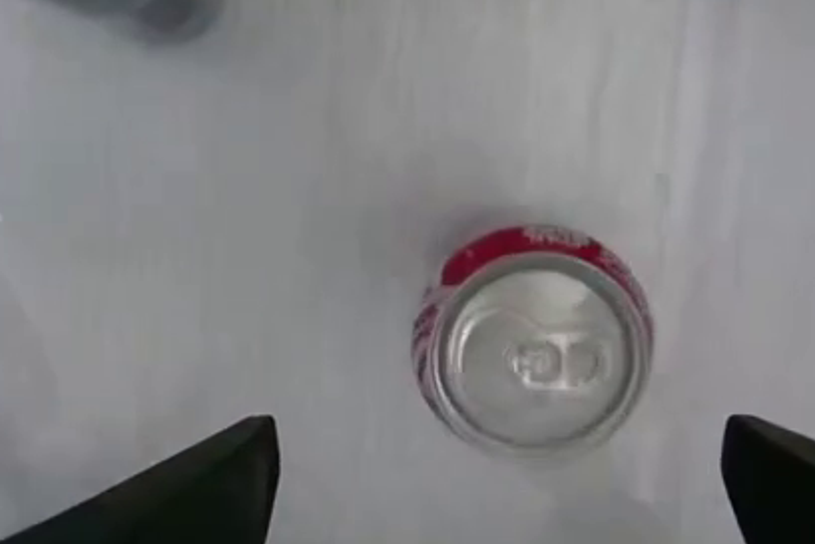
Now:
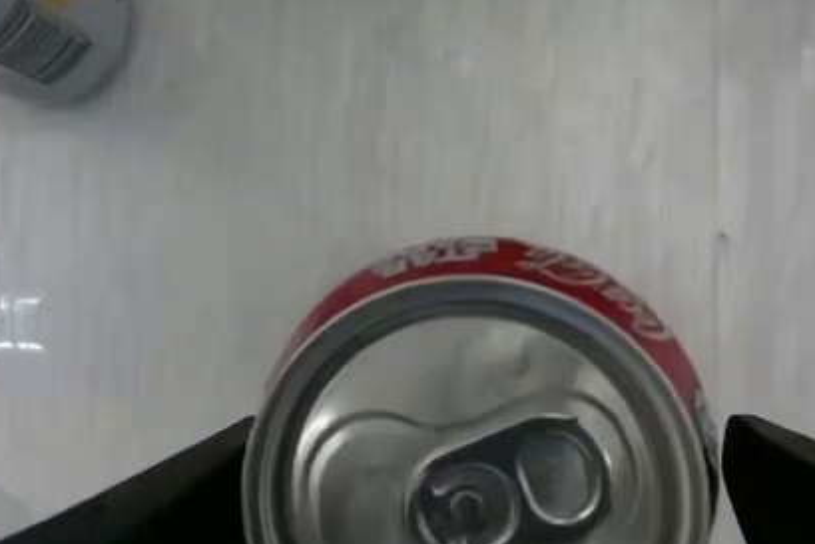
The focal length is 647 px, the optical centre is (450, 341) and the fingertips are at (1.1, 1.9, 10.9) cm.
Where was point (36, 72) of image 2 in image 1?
[161, 27]
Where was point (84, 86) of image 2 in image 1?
[186, 32]
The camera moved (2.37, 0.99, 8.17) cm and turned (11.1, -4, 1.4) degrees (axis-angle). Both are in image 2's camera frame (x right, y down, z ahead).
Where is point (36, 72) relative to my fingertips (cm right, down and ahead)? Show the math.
In image 1: (161, 27)
Lens distortion: small
Corrected for the turn = (161, 27) rotated by (-11.1, 4, -1.4) degrees = (226, 182)
Shift in x = 226 − 36 = 190 px
Pixels from centre = 226 − 450 = -224 px
Depth = (focal length × move right − pixels from centre × move ahead) ÷ shift = (647 × 2.37 − (-224) × 8.17) ÷ 190 = (1533.39 − (-1830.08)) ÷ 190 = 3363.47 ÷ 190 = 17.7 cm
Right of the camera ≈ -11.5 cm
Down from the camera ≈ -7.4 cm
From the fingertips = (right, down, depth) − fingertips = (-11.5, -7.4, 17.7) − (1.1, 1.9, 10.9) = (-12.6, -9.3, 6.8) cm
If I closed now, would that point be between the fingertips? no
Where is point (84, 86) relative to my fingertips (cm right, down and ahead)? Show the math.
In image 1: (186, 32)
Lens distortion: small
Corrected for the turn = (186, 32) rotated by (-11.1, 4, -1.4) degrees = (248, 185)
Shift in x = 248 − 84 = 164 px
Pixels from centre = 248 − 450 = -202 px
Depth = (focal length × move right − pixels from centre × move ahead) ÷ shift = (647 × 2.37 − (-202) × 8.17) ÷ 164 = (1533.39 − (-1650.34)) ÷ 164 = 3183.73 ÷ 164 = 19.4 cm
Right of the camera = (x − centre x) × depth ÷ focal length = (84 − 450) × 19.4 ÷ 647 = -11.0 cm
Down from the camera = (y − centre y) × depth ÷ focal length = (86 − 341) × 19.4 ÷ 647 = -7.6 cm
From the fingertips = (right, down, depth) − fingertips = (-11.0, -7.6, 19.4) − (1.1, 1.9, 10.9) = (-12.1, -9.5, 8.5) cm
If I closed now, would that point be between the fingertips? no
